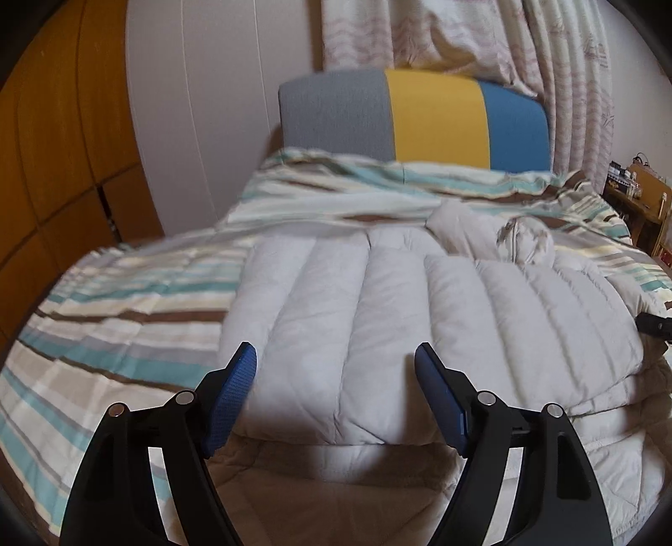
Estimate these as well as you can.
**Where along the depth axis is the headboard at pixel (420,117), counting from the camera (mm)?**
about 714 millimetres

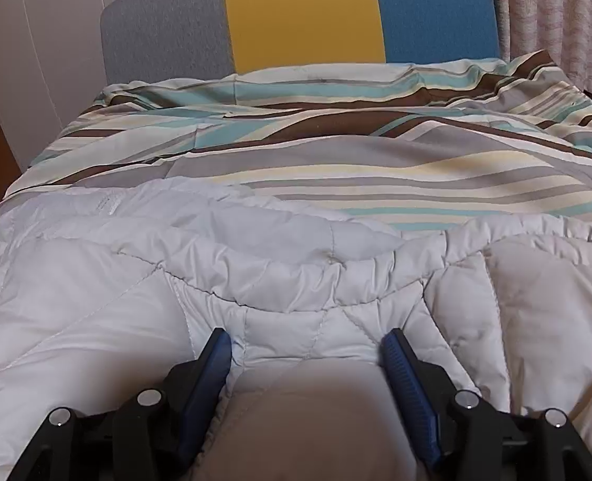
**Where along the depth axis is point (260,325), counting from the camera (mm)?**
about 116 millimetres

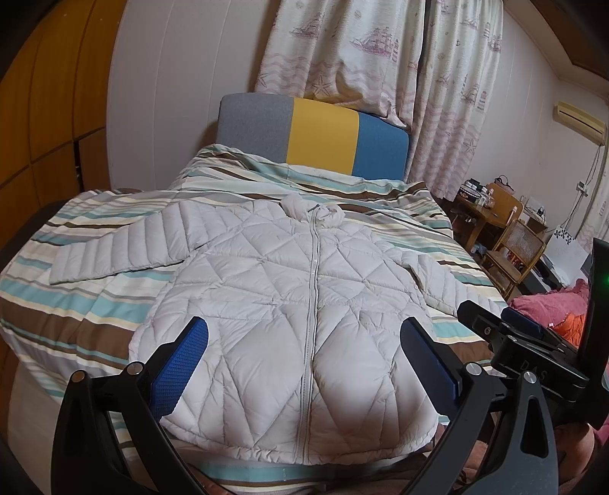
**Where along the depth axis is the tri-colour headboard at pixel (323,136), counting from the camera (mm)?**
about 1116 millimetres

